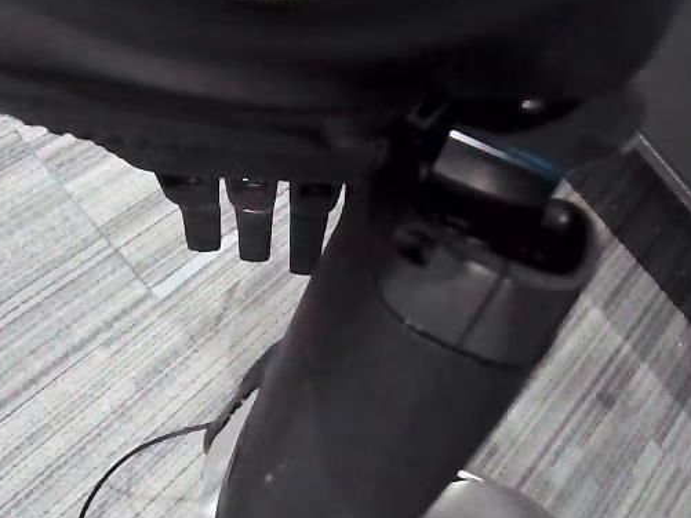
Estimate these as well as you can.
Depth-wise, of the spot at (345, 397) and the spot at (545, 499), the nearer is the spot at (345, 397).
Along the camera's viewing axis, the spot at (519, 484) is 0.70 metres out.
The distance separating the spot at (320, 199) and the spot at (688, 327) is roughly 1.10 metres.
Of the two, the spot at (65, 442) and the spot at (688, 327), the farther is the spot at (688, 327).
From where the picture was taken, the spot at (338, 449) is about 0.10 metres away.
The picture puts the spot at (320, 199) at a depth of 0.11 metres.
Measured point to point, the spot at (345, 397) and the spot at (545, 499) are 0.80 metres apart.
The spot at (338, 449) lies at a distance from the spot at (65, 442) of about 0.59 metres.
